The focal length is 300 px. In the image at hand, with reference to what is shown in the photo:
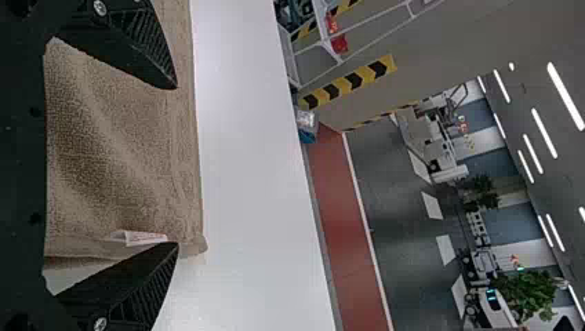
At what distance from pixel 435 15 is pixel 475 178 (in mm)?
13597

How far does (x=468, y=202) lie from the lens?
13.466 meters

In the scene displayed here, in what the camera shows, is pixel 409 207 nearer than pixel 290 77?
No

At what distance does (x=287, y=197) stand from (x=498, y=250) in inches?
625.30

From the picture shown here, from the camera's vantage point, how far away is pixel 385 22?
83.88 inches

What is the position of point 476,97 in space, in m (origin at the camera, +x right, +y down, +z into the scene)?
(8.086, -3.017, 13.380)

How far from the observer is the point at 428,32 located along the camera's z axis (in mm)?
1933

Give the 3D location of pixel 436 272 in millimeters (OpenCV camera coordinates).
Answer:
(2355, 1826, 5019)

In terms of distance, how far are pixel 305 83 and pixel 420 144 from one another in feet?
18.313

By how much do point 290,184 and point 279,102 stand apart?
131mm

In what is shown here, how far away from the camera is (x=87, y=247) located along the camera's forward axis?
0.582ft

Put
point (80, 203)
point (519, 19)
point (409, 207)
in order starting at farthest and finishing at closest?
point (409, 207), point (519, 19), point (80, 203)

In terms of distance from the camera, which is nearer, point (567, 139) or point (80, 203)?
point (80, 203)

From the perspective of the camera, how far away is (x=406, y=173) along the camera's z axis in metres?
5.510

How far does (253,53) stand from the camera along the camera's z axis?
438 millimetres

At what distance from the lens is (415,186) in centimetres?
594.3

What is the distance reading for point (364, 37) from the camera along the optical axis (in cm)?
219.6
